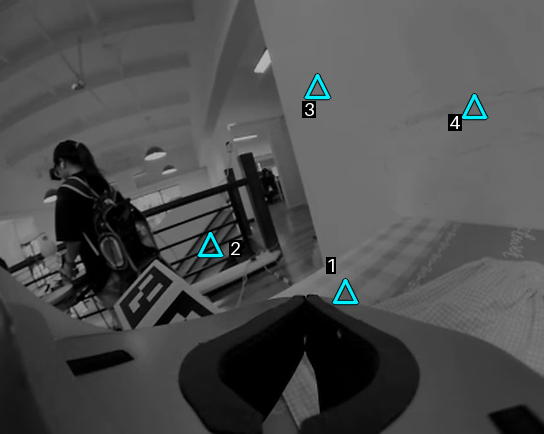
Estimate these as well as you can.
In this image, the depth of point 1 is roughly 34cm.
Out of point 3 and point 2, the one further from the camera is point 2.
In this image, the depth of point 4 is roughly 25cm.
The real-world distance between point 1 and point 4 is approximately 48cm.
